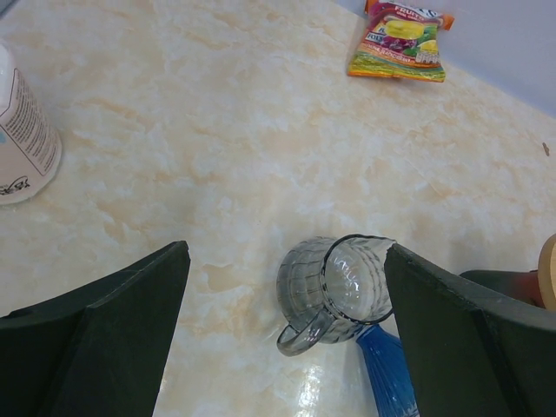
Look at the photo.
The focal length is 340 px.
estimated depth of the point at 145,93: 389 mm
estimated depth of the point at 499,335: 69 mm
estimated depth of the point at 433,202: 457 mm
estimated depth of the point at 329,360: 351 mm
estimated depth of the point at 21,181: 290 mm
estimated depth of the point at 282,69: 457 mm
depth at the point at 527,192: 516 mm
